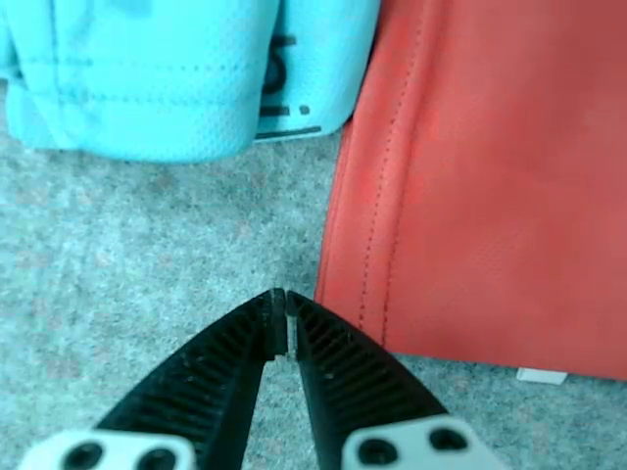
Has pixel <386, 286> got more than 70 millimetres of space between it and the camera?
Yes.
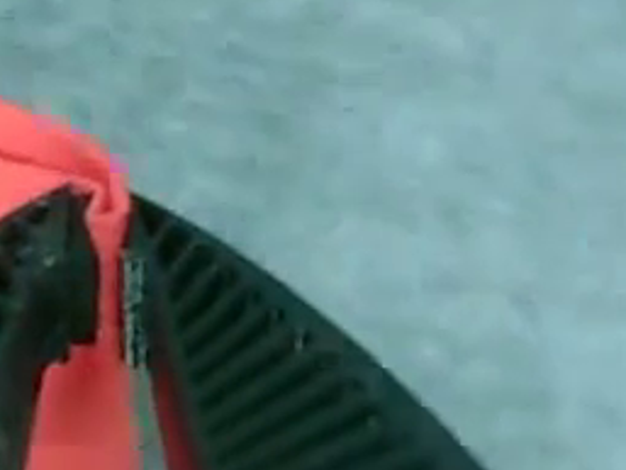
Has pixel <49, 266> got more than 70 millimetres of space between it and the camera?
Yes.
